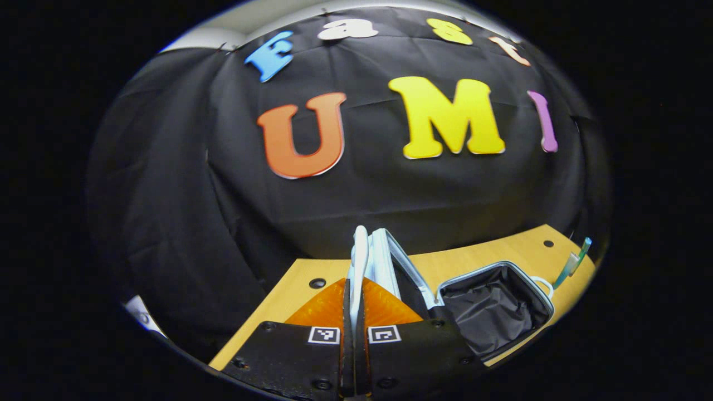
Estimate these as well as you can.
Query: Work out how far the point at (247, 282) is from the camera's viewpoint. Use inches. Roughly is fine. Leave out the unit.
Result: 18
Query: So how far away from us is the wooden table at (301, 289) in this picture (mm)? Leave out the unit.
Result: 389
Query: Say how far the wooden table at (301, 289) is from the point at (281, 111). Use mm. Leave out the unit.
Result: 542
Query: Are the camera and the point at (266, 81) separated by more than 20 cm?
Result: Yes.
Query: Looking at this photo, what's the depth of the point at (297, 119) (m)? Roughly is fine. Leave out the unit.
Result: 0.39
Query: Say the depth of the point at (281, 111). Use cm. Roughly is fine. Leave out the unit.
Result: 39
